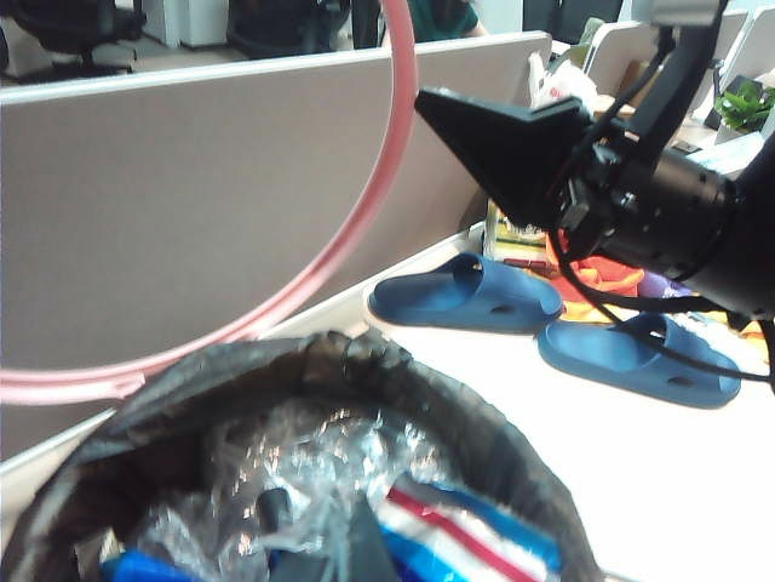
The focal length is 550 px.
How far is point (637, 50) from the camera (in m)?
1.157
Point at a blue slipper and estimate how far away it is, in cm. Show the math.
Location: (475, 291)
Endpoints: (376, 285), (560, 297)
Span in the image = sqrt((560 - 376)^2 + (297 - 285)^2) = 184 px
True span ≈ 26.9 cm
Distance = focal length * true span / span in the image = 550 * 26.9 / 184 = 80.4 cm
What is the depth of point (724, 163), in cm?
124.9
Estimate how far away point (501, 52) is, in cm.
75.9
